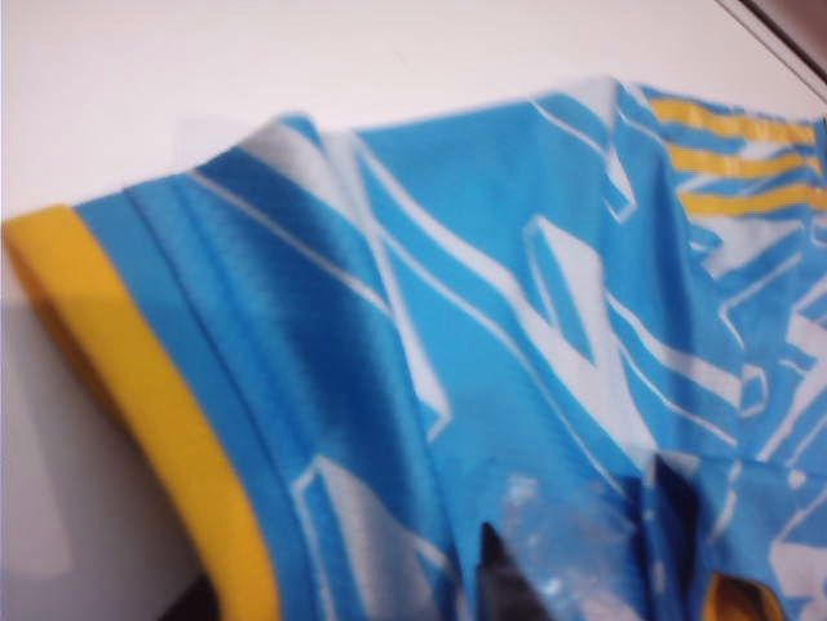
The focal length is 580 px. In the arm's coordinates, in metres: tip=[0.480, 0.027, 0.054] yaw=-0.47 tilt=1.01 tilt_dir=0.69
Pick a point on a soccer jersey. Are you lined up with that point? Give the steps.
Soccer jersey: at (535, 317)
Spot straight below the gripper: (307, 545)
Error right in the image ≈ 0.060 m
Error up in the image ≈ 0.060 m
Image right, in the arm's axes = (cos(yaw), sin(yaw)) = (cos(-0.47), sin(-0.47)) = (0.892, -0.453)
Image up, in the arm's axes = (-sin(yaw), cos(yaw)) = (0.453, 0.892)
Move = error right × image right + error up × image up = 0.060 × (0.892, -0.453) + 0.060 × (0.453, 0.892) = (0.081, 0.026) m
Goal = tip + move = (0.480, 0.027) + (0.081, 0.026) = (0.561, 0.053) m
Length of the move = √(0.081² + 0.026²) = 0.085 m
Lined up (within 0.02 m)? 0.085 ≥ 0.02, so no
